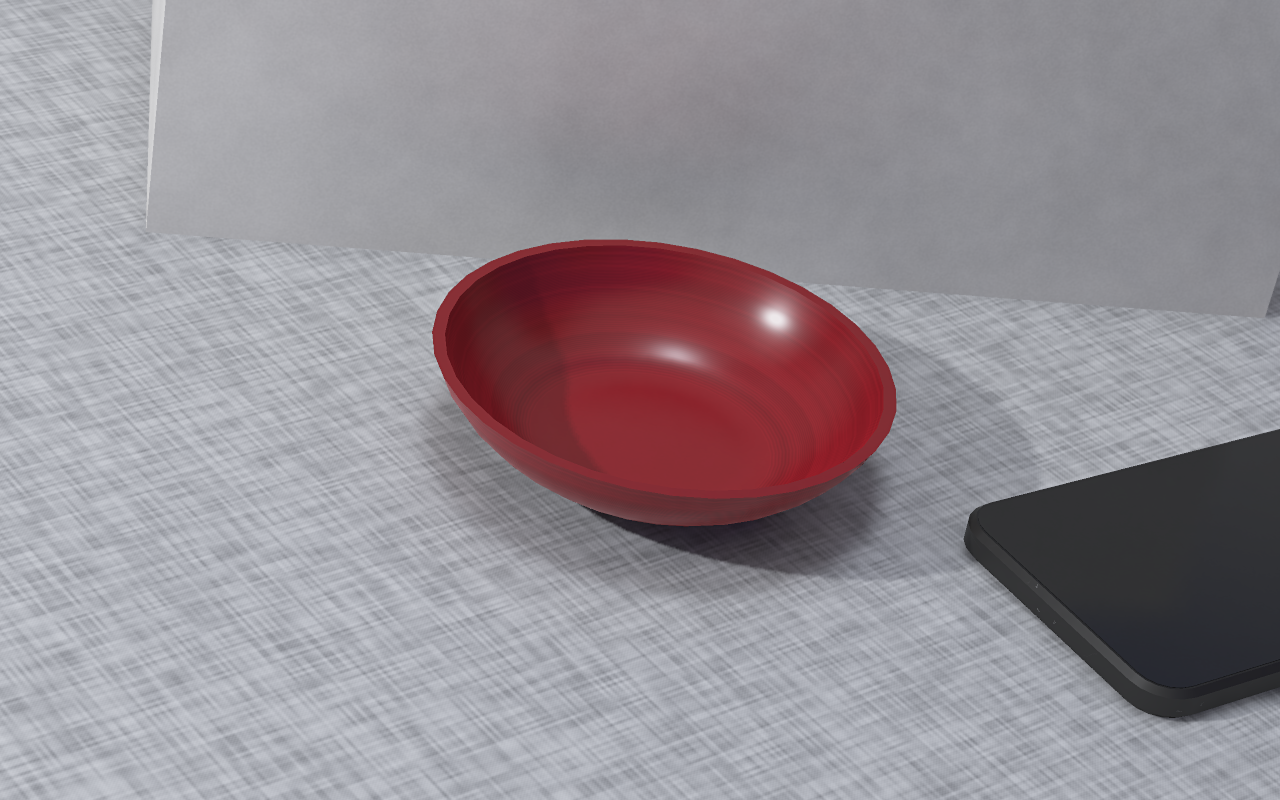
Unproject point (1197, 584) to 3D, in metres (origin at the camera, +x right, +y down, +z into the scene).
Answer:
(0.128, 0.042, 0.717)

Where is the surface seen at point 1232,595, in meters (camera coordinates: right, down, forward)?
(0.136, 0.045, 0.715)

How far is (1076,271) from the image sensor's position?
32.59 inches

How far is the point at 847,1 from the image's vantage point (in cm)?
77.5

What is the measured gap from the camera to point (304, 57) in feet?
2.513

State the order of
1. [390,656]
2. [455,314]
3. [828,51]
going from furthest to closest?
[828,51], [455,314], [390,656]

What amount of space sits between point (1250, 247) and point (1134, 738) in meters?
0.198

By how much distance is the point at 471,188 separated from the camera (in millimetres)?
792

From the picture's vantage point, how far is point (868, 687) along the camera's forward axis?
678 millimetres

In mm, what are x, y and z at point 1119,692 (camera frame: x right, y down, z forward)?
(106, 65, 688)

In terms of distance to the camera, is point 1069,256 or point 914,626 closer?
point 914,626

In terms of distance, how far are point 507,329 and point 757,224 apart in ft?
0.295

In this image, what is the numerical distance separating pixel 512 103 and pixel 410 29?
1.30 inches

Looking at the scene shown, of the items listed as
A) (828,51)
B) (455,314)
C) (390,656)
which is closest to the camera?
(390,656)

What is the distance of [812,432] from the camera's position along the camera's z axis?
0.743 m

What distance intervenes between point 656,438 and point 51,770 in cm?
18.5

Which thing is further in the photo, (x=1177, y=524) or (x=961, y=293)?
(x=961, y=293)

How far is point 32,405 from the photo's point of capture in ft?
2.350

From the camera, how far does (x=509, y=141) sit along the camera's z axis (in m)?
0.786

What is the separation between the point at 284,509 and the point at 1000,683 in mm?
164

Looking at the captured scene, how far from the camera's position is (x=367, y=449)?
0.723 meters

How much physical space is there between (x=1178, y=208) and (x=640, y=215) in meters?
0.143

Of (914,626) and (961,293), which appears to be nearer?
(914,626)
